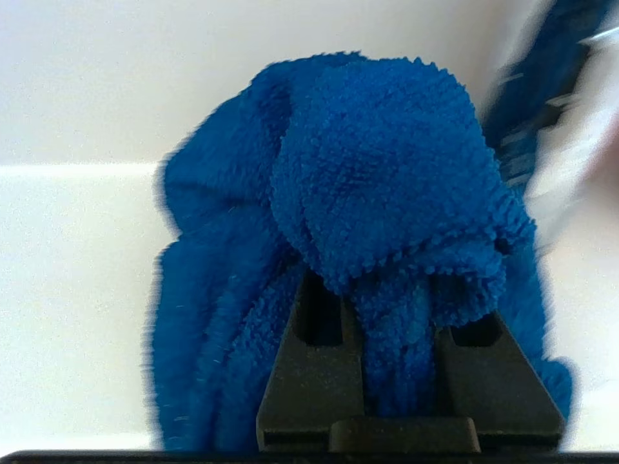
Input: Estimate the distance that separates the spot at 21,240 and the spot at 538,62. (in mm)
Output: 203mm.
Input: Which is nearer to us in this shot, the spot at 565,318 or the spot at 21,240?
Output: The spot at 565,318.
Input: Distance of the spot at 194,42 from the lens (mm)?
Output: 170mm.
